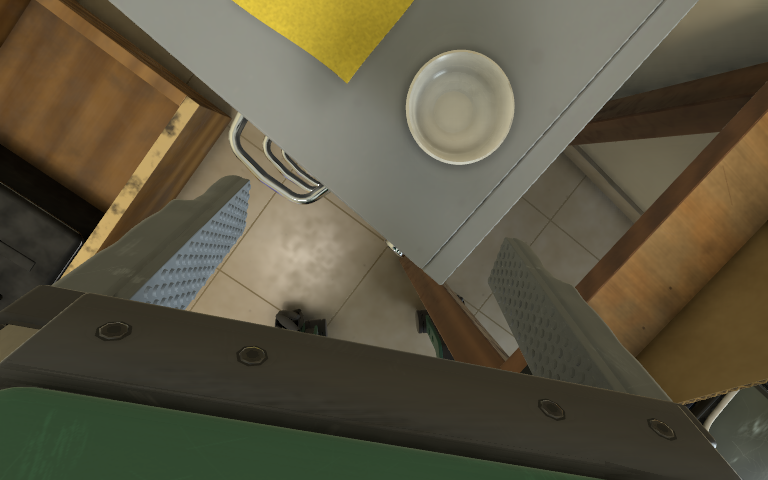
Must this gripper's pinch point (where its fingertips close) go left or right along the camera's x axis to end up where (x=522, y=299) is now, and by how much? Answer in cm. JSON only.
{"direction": "right", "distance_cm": 5.5}

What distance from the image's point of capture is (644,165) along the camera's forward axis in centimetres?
88.4

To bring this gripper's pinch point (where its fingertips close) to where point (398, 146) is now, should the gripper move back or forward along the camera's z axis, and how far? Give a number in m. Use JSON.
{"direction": "forward", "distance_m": 0.149}

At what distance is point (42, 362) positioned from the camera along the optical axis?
5.6 cm

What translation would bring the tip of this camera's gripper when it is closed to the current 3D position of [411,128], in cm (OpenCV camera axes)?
(2.3, -7.7, 11.9)

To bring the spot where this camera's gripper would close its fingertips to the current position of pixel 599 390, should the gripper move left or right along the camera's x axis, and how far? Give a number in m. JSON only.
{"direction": "right", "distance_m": 0.044}

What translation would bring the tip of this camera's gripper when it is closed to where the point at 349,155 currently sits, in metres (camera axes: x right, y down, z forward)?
(-0.023, -0.063, 0.147)

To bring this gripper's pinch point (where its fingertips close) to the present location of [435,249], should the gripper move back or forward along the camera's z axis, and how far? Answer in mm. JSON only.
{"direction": "forward", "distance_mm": 166}

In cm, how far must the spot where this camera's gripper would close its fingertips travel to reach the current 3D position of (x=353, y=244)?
91.3

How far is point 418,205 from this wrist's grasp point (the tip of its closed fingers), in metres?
0.164

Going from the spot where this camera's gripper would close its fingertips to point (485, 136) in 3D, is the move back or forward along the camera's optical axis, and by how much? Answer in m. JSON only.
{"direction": "forward", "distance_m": 0.140}

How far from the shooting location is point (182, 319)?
0.070 meters

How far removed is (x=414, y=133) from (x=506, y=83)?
7.5cm

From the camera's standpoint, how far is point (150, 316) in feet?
0.226

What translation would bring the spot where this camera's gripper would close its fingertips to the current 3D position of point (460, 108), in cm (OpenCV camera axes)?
(6.3, -9.9, 14.1)

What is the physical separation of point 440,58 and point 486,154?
0.247 feet

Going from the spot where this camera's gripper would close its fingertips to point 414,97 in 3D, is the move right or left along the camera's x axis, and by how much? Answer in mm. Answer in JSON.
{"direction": "right", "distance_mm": 26}

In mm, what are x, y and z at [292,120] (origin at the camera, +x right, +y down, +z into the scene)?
(-70, -91, 324)

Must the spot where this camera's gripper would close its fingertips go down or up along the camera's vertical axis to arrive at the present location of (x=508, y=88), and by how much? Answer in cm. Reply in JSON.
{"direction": "up", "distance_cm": 10.7}

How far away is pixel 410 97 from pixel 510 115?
7.5 centimetres
